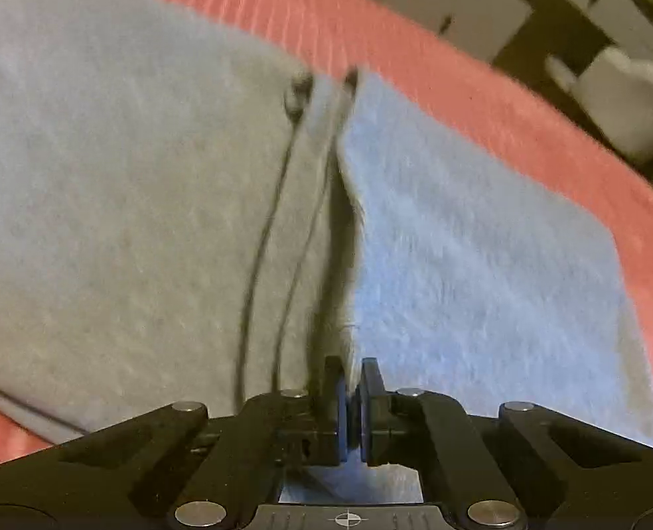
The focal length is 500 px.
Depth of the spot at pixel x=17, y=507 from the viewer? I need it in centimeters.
5.5 cm

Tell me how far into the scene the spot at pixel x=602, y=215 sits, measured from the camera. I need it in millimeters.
502 mm

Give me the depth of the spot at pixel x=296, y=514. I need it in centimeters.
6.3 cm

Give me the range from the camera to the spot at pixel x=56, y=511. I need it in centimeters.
5.6 cm

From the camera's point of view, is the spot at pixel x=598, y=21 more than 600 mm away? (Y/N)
Y

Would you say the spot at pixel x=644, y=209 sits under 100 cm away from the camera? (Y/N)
Y

